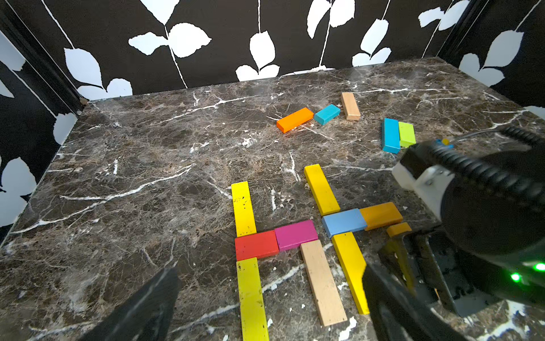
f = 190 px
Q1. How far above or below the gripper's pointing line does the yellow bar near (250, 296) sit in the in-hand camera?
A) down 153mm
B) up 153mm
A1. A

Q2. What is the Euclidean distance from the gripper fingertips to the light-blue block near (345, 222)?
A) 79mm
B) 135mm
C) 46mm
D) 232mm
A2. D

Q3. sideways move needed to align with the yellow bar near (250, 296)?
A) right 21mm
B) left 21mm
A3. B

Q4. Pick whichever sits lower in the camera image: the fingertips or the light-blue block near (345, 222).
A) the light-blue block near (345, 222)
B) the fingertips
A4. B

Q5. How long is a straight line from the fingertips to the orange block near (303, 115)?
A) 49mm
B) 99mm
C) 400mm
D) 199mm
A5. C

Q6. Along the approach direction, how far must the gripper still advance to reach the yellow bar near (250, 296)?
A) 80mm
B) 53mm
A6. A

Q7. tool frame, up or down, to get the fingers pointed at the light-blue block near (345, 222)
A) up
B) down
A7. B

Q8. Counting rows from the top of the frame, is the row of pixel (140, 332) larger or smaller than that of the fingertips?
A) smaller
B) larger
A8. B

